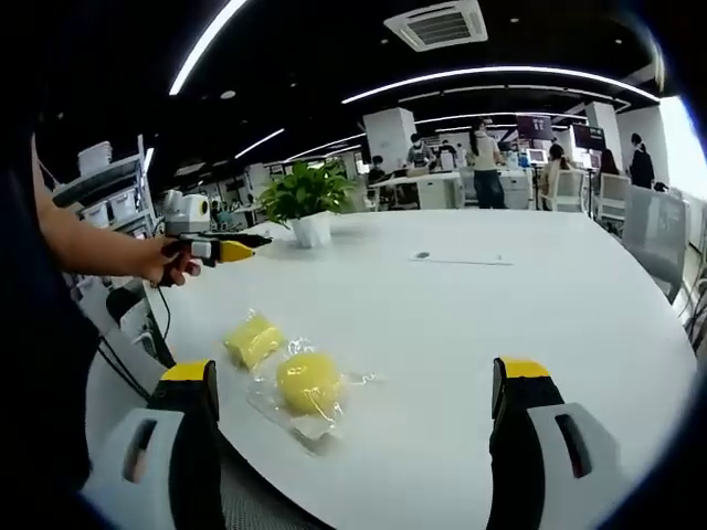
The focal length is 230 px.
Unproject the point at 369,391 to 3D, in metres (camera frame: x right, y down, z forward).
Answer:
(0.018, 0.166, 0.263)

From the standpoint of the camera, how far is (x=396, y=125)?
4.983 meters

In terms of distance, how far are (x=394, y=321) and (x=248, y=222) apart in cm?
614.8

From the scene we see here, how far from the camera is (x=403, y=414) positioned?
0.219 meters

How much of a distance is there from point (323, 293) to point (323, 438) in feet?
1.176

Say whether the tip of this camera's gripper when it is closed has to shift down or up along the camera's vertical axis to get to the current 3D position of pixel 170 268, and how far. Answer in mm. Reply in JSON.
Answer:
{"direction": "up", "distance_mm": 42}

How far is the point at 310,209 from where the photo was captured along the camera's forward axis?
0.827 meters

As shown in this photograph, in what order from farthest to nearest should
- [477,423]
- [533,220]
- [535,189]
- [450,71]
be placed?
[450,71]
[535,189]
[533,220]
[477,423]

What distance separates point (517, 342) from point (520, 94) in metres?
6.389

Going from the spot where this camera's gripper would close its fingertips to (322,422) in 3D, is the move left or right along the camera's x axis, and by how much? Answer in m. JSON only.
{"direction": "left", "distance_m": 0.050}

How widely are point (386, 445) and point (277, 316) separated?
0.358 m

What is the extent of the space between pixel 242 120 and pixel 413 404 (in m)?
5.271

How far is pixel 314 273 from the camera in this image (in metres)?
0.657

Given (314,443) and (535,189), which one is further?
(535,189)

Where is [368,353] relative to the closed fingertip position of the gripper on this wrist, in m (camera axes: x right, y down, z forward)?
(0.009, 0.084, 0.201)

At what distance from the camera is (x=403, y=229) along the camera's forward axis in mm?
881

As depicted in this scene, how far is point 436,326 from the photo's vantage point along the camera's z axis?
1.149ft

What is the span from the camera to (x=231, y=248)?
0.274 meters

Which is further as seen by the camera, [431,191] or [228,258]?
[431,191]

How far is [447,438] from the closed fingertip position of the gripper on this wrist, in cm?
16.2

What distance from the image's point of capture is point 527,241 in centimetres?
55.4

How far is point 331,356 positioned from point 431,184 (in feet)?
10.216

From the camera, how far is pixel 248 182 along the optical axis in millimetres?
5736

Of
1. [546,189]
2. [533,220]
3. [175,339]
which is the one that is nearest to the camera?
[175,339]

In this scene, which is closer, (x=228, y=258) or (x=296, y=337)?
(x=228, y=258)

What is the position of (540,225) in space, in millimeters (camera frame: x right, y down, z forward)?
(673, -128, 639)

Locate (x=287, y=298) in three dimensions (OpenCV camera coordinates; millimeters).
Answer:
(-163, 92, 543)
